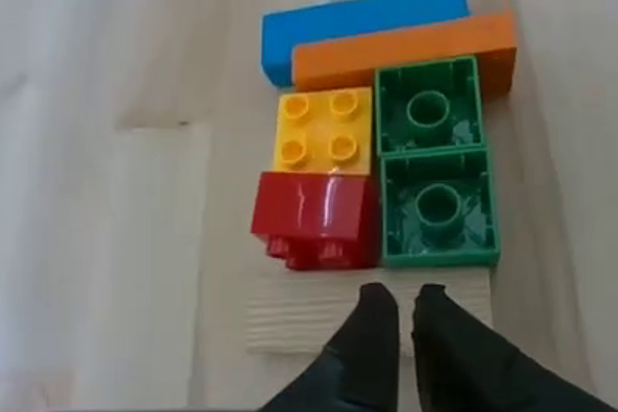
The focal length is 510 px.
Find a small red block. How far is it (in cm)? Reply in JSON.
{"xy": [316, 212], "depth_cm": 14.2}
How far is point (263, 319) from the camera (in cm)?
16.6
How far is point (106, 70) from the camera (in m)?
0.216
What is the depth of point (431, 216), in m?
0.149
